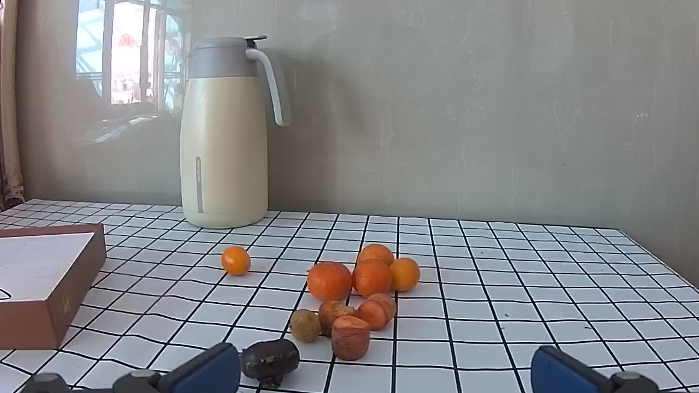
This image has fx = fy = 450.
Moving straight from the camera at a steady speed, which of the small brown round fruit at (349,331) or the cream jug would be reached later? the cream jug
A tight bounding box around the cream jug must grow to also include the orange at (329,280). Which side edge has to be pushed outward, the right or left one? right
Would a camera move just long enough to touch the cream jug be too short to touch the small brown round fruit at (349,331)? no
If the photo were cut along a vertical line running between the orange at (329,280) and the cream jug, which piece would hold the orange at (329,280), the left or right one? right
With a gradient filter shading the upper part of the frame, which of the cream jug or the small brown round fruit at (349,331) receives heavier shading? the cream jug
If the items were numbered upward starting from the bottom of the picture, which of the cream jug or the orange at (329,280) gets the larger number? the cream jug
